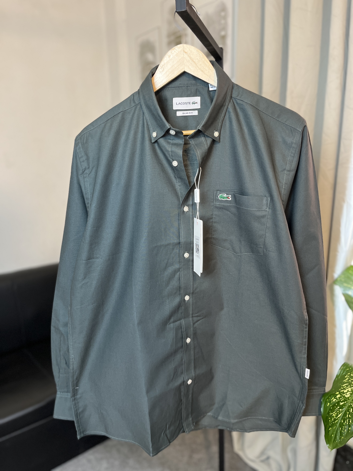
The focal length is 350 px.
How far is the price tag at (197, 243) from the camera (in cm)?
73.2
